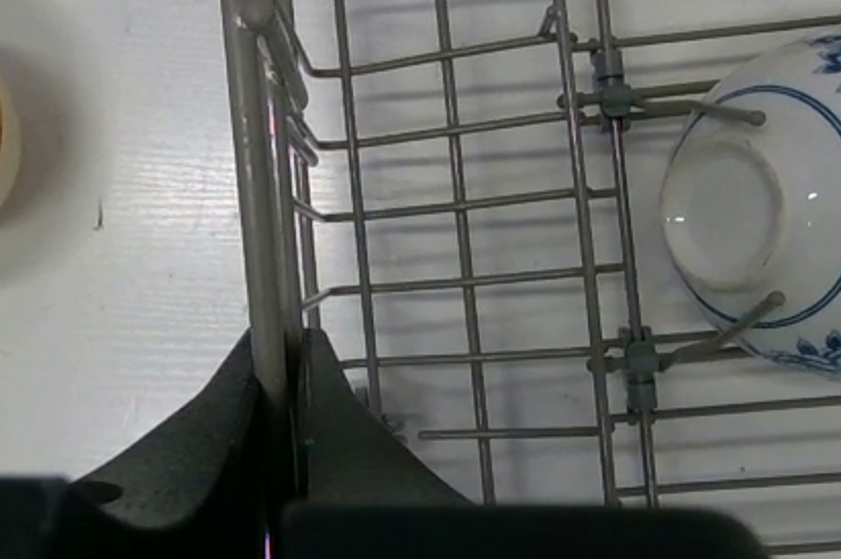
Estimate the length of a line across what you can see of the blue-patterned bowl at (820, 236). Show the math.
Real size: about 10.3 cm
Endpoints: (820, 33), (820, 372)
Size in pixels = 372 - 33 = 339 px
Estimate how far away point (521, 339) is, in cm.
32.6
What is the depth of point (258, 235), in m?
0.130
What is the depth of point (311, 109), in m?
0.351
